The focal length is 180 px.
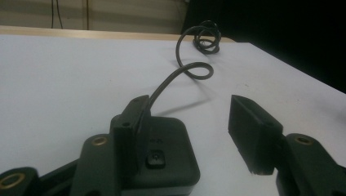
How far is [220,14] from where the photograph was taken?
1.241 meters

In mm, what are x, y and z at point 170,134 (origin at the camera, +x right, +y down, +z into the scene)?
(-2, 27, 135)

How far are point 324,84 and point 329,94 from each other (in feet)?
0.241

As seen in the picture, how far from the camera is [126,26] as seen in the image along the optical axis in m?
1.440

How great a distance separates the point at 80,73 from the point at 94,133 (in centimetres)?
11.8

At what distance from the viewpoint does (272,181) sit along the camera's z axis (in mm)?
200

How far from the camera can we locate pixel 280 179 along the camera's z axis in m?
0.067

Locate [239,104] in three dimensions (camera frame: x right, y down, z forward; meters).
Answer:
(0.033, 0.003, 0.089)

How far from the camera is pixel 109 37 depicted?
0.426 m

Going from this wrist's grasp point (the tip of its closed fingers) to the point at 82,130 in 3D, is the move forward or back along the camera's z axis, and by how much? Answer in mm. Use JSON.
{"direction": "forward", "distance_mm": 74}

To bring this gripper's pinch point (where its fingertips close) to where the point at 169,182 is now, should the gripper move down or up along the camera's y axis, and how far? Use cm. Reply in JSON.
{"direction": "down", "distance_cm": 4.3}

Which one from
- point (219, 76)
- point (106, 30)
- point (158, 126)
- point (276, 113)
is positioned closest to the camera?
point (158, 126)

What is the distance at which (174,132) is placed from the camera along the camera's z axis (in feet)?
0.451

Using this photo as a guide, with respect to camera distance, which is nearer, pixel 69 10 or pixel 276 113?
pixel 276 113

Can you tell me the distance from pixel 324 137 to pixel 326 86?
29.5 centimetres

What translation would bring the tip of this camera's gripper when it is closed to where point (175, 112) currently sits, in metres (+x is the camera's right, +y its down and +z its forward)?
(-0.007, 0.012, 0.136)

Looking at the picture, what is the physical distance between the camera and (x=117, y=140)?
0.227 feet

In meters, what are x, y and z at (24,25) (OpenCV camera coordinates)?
(-0.913, -0.449, 1.077)

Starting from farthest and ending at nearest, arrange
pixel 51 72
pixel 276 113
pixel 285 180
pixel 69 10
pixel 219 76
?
pixel 69 10
pixel 219 76
pixel 276 113
pixel 51 72
pixel 285 180

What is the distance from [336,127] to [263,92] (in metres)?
0.146

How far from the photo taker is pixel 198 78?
12.74 inches

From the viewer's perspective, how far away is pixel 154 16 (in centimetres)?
152.7

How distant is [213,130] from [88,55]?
241 mm

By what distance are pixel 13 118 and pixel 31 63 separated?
0.108 metres

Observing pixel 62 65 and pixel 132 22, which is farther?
pixel 132 22

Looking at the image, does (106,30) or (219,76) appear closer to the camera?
(219,76)

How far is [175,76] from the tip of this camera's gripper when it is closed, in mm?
113
